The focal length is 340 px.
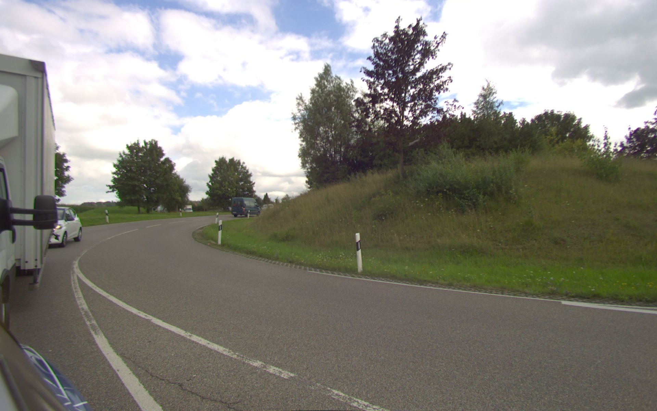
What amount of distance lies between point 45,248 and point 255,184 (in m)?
68.8

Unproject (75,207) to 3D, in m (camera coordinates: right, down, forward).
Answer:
(-48.63, 0.49, 66.89)

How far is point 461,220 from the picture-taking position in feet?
42.6

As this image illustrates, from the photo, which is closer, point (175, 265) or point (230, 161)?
point (175, 265)

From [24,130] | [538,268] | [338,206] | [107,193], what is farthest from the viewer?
[107,193]

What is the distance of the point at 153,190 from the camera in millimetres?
51524

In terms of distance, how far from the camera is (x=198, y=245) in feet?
50.8

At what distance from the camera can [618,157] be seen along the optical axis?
14487 mm

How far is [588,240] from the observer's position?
1078cm

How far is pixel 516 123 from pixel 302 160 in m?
16.4

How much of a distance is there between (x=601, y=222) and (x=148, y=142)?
55728mm

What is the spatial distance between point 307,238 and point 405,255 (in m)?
5.51

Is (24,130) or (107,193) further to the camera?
(107,193)

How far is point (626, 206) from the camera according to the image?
12216mm

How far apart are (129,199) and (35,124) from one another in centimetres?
4747

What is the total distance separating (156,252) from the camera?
1253 cm

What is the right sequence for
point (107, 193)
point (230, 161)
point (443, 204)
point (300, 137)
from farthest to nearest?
point (230, 161)
point (107, 193)
point (300, 137)
point (443, 204)

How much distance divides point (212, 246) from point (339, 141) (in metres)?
14.1

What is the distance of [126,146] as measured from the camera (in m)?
50.2

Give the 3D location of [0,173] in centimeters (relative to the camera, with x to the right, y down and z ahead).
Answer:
(-435, -41, 460)

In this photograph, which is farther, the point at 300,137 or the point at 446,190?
the point at 300,137

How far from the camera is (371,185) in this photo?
59.9ft

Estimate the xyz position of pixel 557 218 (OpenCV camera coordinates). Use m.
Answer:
(8.15, 0.48, 11.90)
